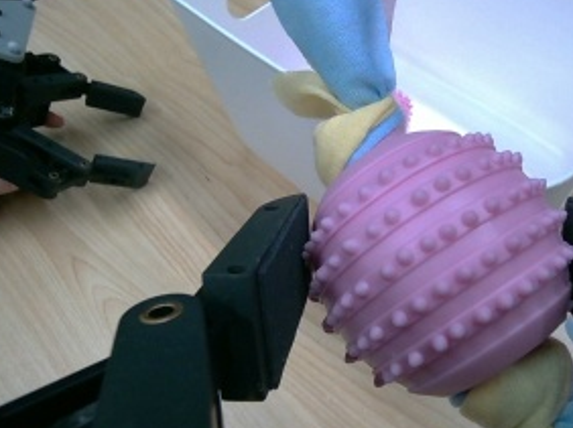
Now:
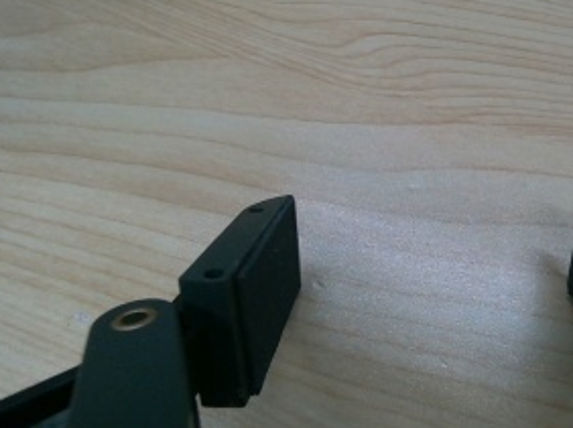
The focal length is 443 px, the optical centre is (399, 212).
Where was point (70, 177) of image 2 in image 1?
[397, 423]
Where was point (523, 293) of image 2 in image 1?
out of view
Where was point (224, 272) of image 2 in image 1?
on the gripper
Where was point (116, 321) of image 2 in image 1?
on the gripper
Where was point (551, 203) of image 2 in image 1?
out of view
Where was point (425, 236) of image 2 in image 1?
out of view
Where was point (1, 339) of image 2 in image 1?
out of view
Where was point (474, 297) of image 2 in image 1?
out of view
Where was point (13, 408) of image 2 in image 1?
on the gripper
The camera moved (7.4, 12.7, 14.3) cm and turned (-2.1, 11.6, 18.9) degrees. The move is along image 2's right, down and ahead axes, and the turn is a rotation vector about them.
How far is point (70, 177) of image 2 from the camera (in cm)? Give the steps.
Same point in image 1: (397, 423)
Lens distortion: small
Corrected for the turn = (397, 423) rotated by (2.1, -11.6, -18.9) degrees = (374, 409)
Parallax in x = 374 - 70 = 304 px
Pixels from centre = 374 - 399 = -25 px
Depth = (focal length · move right - pixels from centre · move ahead) / parallax = (443 · 7.4 - (-25) · 14.3) / 304 = (3278.2 - (-357.5)) / 304 = 3635.7 / 304 = 12.0 cm
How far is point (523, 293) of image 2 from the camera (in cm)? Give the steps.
Same point in image 1: out of view, so can't triangulate
Estimated depth ≈ 10.3 cm
